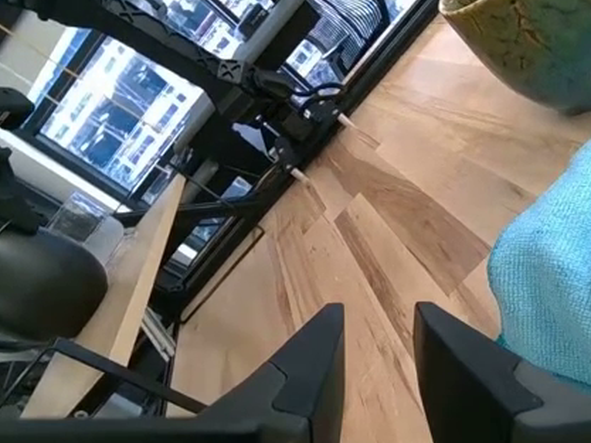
Is the gripper to the left or right of the green-lined dark mug near (563,41) in the image? Answer: Left.
Is the gripper's fingertip position past the green-lined dark mug near (563,41) after moving 3 inches forward? Answer: No.
